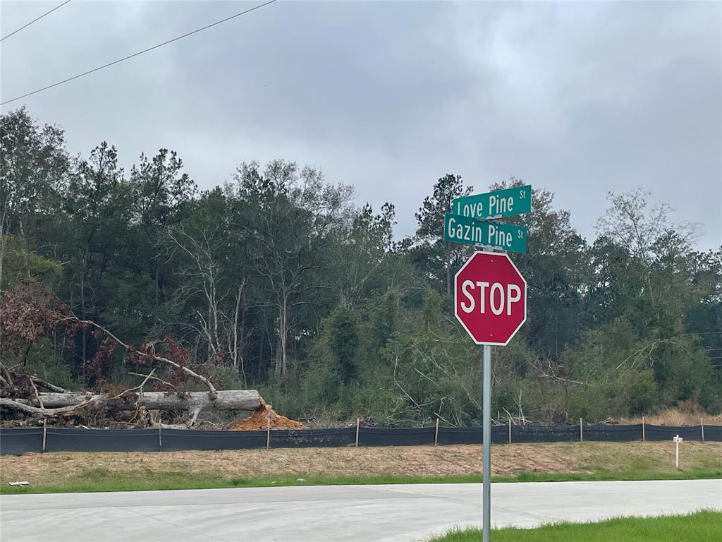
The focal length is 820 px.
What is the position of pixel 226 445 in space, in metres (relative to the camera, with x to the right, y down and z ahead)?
(-3.91, 5.08, 23.98)

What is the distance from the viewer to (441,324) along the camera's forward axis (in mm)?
40312

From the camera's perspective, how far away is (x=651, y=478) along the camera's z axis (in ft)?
83.8

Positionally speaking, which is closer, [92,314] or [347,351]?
[347,351]

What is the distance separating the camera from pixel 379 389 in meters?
34.2

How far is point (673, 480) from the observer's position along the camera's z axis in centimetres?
2423

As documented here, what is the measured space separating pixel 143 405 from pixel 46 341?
19784 mm

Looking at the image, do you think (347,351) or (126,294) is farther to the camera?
(126,294)

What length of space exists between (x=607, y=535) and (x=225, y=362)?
4282 centimetres

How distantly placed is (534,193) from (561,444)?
141ft

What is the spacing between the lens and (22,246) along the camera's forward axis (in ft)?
155

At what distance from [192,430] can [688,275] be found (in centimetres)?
4341

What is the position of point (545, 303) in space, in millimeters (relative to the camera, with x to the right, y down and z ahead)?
(15420, 2742, 68938)

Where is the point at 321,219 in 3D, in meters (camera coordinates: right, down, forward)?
(-2.73, -3.50, 56.41)

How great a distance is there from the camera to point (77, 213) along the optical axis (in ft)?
175

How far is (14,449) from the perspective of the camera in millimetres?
21266

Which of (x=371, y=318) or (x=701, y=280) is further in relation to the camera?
(x=701, y=280)

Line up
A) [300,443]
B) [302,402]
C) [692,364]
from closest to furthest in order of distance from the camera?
[300,443], [302,402], [692,364]

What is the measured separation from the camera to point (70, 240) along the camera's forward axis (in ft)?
174

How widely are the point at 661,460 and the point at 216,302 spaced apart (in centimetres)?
3253

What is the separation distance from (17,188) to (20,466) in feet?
118

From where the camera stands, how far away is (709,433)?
3434cm

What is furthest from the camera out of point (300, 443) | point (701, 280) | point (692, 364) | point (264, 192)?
point (701, 280)
